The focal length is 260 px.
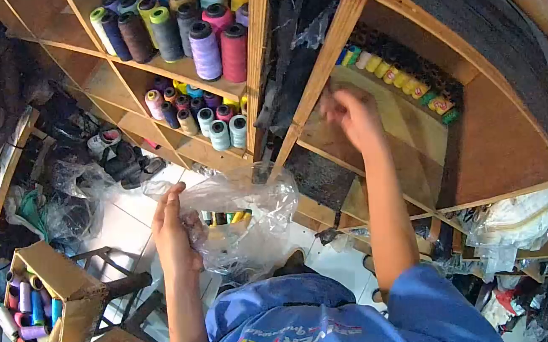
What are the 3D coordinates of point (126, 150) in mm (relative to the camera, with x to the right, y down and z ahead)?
(-884, -134, 1378)

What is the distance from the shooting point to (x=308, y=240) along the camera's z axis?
136.0 centimetres

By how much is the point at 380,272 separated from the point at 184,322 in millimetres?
306

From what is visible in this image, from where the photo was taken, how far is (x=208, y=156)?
1.040 metres

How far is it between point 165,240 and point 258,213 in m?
0.383

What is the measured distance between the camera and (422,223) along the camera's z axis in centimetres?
63.4

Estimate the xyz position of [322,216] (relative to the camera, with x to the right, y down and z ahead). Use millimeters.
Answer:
(198, 186, 1032)

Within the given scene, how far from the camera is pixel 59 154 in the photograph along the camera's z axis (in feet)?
3.382

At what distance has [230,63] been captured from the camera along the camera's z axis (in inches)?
14.88

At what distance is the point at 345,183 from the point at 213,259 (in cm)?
42.1

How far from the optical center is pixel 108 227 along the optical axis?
1.369 meters

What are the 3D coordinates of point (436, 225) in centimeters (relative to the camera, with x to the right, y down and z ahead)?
(47.2, 14.9, 62.7)

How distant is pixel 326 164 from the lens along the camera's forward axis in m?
0.720

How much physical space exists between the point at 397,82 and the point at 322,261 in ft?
3.372

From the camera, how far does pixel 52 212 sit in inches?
39.07

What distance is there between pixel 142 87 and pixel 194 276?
21.92 inches

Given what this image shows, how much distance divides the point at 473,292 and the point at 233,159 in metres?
1.225

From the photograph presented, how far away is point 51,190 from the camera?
101.1 cm
